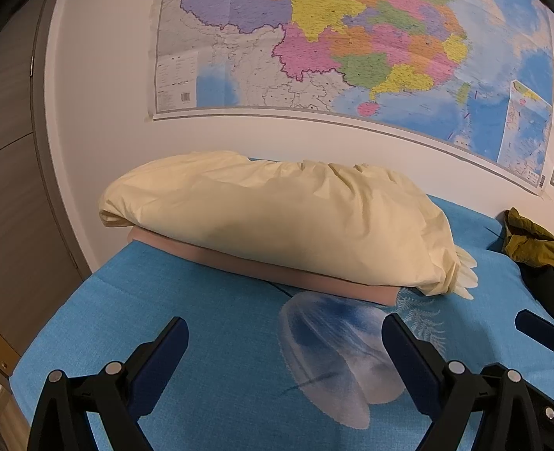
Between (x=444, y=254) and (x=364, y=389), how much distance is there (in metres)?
0.180

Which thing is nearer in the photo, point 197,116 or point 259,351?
point 259,351

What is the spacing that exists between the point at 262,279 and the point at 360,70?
1.224 ft

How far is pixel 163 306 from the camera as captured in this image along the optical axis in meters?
0.213

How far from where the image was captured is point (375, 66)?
1.052 feet

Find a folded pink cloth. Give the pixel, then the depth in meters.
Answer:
[251,270], 0.249 meters

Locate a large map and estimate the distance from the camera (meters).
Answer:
(341, 48), 0.324 meters

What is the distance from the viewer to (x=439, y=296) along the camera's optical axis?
0.769 feet

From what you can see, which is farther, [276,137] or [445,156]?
[276,137]

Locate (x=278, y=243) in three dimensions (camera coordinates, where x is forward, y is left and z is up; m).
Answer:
(0.222, -0.002, -0.016)

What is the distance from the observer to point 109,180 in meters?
0.708

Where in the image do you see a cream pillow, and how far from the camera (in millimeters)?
(274, 223), 230 millimeters

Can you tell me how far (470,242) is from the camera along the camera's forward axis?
1.204 feet

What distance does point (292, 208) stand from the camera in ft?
0.777

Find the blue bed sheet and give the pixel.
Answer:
(165, 294)

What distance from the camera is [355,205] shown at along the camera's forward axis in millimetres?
248

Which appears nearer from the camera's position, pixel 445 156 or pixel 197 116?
pixel 445 156

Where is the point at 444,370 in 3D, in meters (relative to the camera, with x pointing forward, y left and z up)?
(0.058, -0.060, -0.050)

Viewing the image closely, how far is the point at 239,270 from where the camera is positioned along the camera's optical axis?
253 mm

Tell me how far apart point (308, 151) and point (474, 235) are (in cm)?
37.5

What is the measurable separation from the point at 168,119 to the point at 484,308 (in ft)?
2.346
